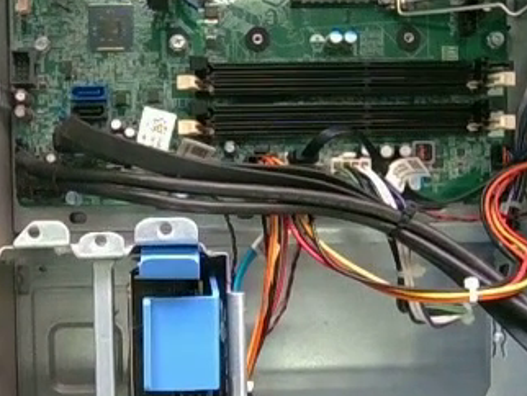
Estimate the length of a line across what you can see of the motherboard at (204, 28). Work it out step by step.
Real span ≈ 24.5 cm
Endpoints: (12, 28), (508, 28)
Apparent span = 508 − 12 = 496 px
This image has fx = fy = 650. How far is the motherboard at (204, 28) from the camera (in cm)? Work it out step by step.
Depth = focal length × real span ÷ apparent span = 650 × 24.5 ÷ 496 = 32.1 cm
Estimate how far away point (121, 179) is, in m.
0.25
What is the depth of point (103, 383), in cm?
18.3
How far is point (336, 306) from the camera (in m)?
0.34
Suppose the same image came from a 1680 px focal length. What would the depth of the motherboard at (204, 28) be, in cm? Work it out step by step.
Depth = focal length × real span ÷ apparent span = 1680 × 24.5 ÷ 496 = 83.0 cm
